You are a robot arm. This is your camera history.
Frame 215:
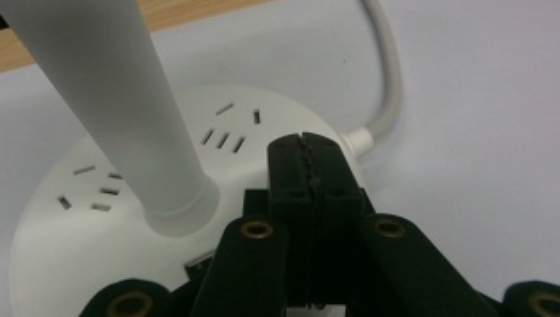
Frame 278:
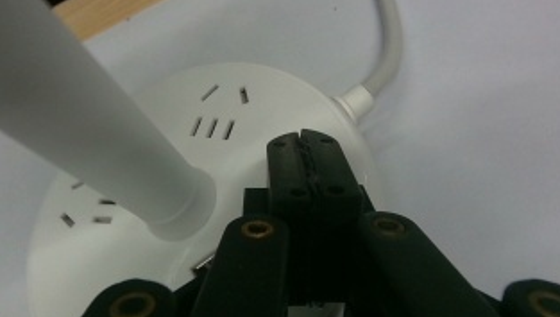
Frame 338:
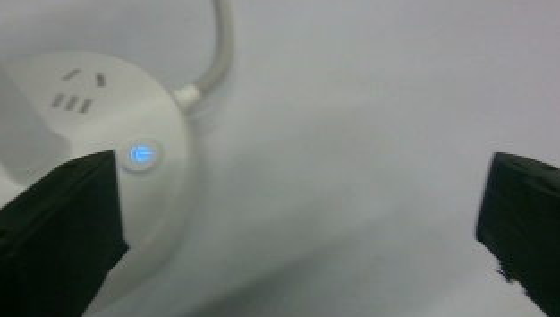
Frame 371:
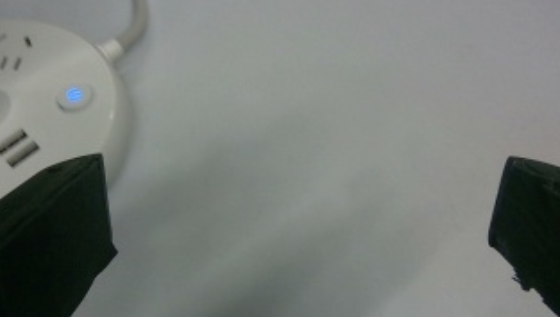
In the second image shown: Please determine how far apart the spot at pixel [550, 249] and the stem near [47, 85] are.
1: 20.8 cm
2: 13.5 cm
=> 2
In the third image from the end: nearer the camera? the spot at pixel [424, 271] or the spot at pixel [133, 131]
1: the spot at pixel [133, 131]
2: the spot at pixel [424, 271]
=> 2
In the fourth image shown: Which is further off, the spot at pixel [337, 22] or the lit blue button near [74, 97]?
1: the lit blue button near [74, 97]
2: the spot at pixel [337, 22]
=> 2
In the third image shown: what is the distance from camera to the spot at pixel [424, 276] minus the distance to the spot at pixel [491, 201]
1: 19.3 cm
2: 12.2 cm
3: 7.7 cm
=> 3
